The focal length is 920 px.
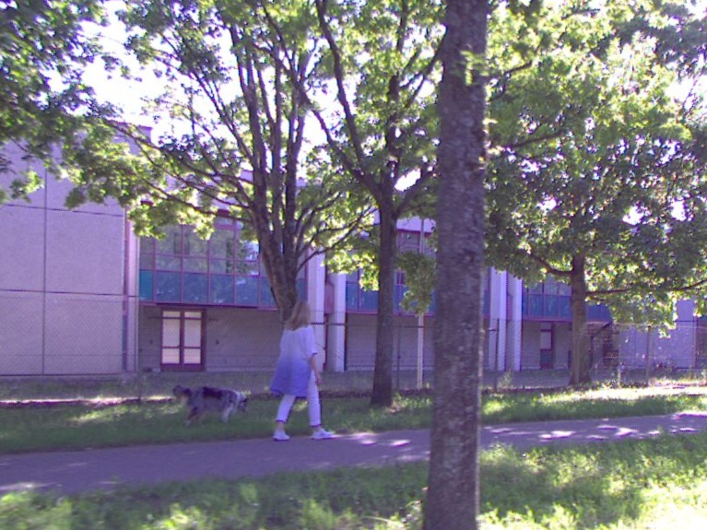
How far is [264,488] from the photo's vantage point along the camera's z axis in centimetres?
737

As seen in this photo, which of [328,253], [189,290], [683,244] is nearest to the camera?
[683,244]

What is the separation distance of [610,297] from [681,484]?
789 inches

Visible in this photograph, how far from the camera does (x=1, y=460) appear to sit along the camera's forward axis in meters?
8.56

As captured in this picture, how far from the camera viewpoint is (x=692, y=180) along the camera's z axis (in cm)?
2331

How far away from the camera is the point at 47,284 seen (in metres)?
27.6

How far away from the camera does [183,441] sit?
10281 mm

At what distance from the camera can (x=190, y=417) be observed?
12.6m

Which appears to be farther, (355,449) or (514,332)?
(514,332)

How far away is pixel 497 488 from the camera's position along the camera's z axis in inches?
310

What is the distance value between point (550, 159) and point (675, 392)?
644 centimetres

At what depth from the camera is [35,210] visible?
27.6 m

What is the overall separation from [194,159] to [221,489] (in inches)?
651

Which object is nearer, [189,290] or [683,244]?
[683,244]

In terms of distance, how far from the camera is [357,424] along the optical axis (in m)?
12.2

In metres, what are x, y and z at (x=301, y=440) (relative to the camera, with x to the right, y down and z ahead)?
(-0.61, 2.00, 10.74)

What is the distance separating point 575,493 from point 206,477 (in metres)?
3.21

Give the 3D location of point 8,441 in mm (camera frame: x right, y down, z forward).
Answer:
(-3576, 1772, 9462)

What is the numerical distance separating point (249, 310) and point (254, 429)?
28.9 meters

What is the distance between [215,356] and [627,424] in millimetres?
27180

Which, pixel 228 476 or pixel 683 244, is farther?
pixel 683 244

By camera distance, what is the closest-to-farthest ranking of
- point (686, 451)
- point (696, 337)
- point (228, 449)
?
point (228, 449), point (686, 451), point (696, 337)

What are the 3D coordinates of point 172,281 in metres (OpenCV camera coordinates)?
(-6.97, 0.65, 35.58)
